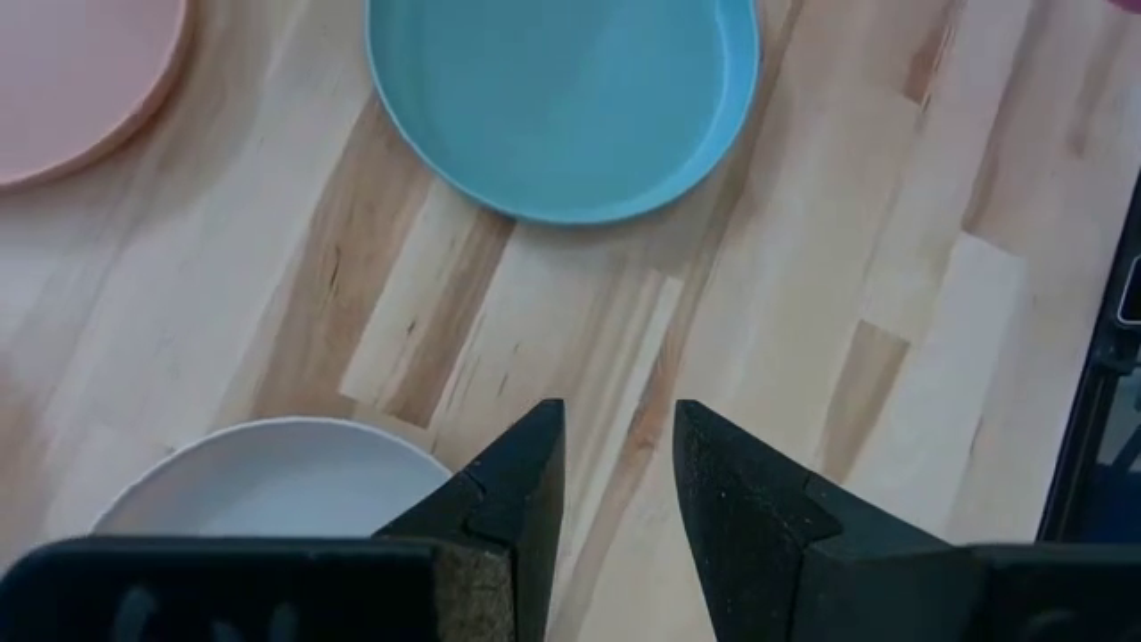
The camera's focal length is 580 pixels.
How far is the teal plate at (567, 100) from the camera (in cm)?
27.8
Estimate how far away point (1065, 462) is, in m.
0.310
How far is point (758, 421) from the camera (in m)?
0.289
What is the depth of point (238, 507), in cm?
25.1
